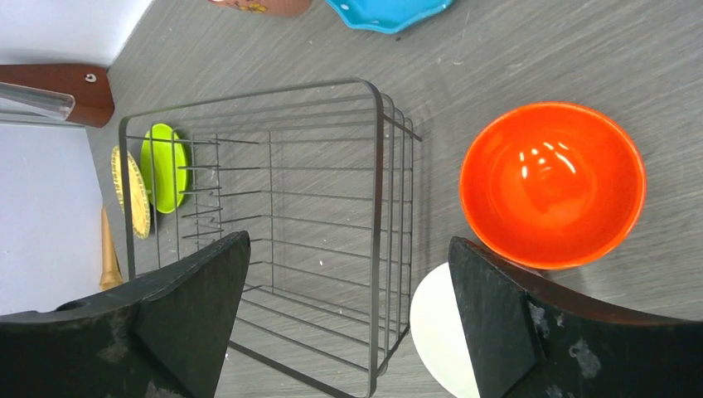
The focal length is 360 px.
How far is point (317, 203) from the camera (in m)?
0.43
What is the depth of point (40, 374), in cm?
5.4
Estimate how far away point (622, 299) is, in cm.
26.6
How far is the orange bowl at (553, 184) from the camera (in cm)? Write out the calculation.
Actual size: about 11.1 cm
Opposite edges: (552, 102), (552, 269)
Size in the image = 269 - 102 = 167 px
Depth = focal length * actual size / size in the image = 360 * 11.1 / 167 = 23.9 cm
